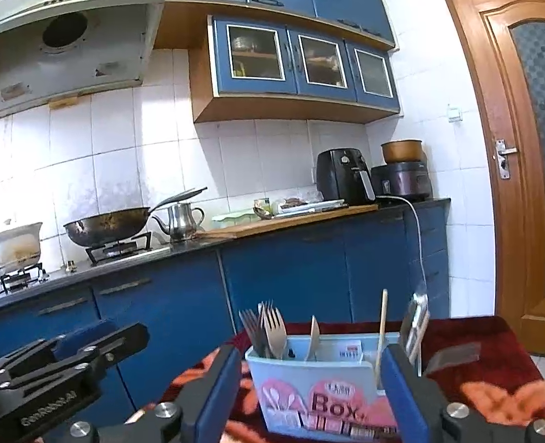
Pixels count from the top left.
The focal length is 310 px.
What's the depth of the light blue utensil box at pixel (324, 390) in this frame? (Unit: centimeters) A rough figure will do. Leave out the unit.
28

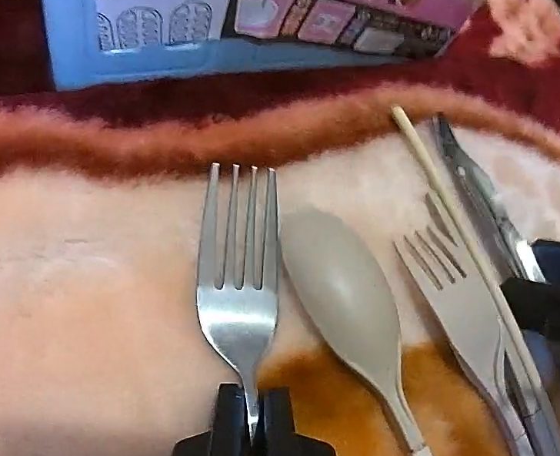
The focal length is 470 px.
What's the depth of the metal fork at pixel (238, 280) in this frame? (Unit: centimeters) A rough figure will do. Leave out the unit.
13

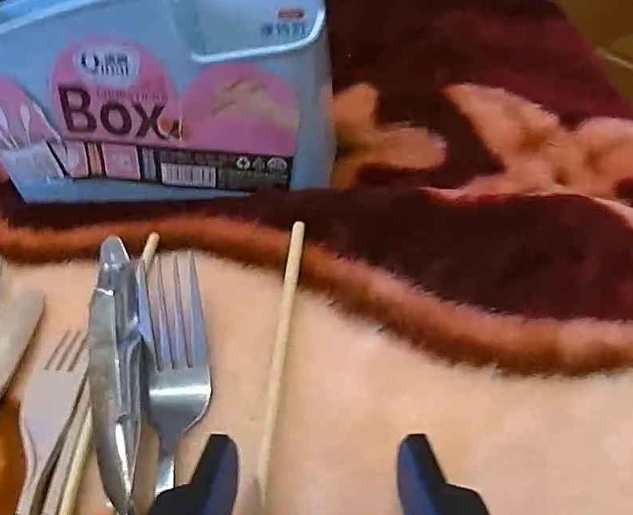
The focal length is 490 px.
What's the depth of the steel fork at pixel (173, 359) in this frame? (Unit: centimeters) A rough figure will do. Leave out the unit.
16

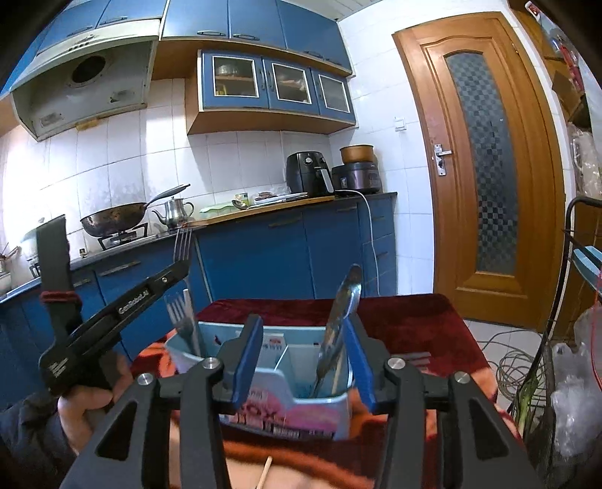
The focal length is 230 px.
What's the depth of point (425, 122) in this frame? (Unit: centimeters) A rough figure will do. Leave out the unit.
100

